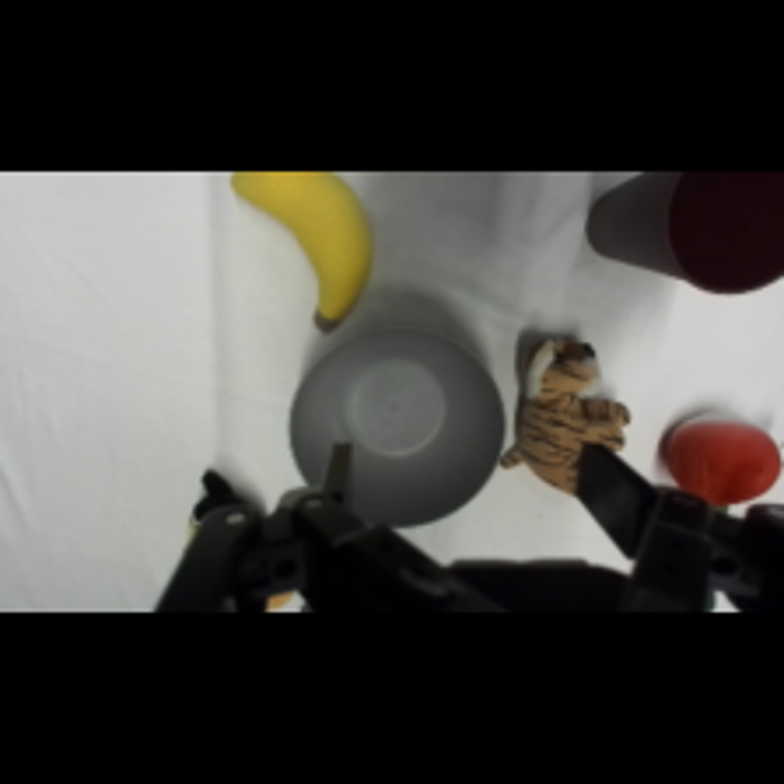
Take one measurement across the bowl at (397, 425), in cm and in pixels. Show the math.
Real size ≈ 17.1 cm
Edges: (316, 369), (485, 482)
Size in the image = √((485 - 316)² + (482 - 369)²) = 203 px
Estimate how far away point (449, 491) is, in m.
0.377
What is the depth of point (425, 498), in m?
0.386
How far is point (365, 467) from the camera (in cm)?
40.3
